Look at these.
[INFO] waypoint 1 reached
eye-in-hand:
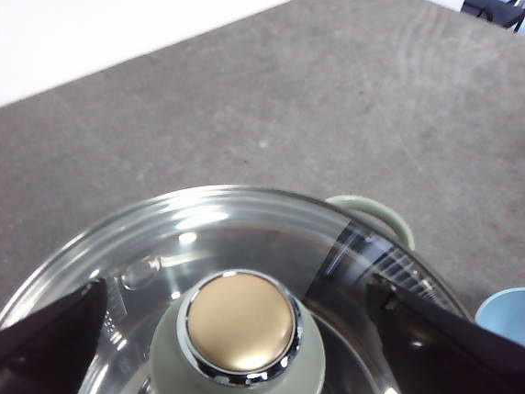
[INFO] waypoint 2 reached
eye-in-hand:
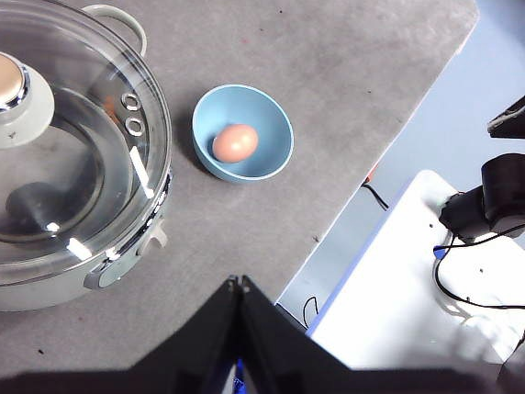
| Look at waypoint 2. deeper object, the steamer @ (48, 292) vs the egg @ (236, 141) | The egg. |
